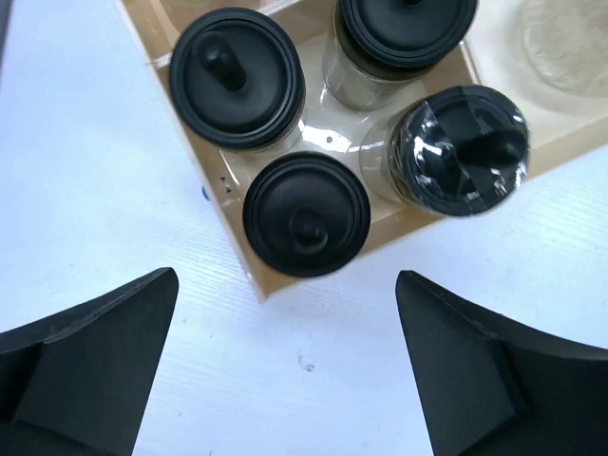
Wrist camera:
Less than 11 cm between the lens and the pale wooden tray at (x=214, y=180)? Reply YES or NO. NO
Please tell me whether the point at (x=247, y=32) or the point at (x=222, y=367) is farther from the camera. point at (x=222, y=367)
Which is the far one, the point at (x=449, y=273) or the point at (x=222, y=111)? point at (x=449, y=273)
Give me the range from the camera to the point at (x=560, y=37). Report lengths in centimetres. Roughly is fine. 27
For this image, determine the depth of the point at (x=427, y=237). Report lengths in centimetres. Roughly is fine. 29
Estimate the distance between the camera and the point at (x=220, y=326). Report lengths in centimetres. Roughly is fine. 30
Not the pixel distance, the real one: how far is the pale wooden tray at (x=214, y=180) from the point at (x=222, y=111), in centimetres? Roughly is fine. 6
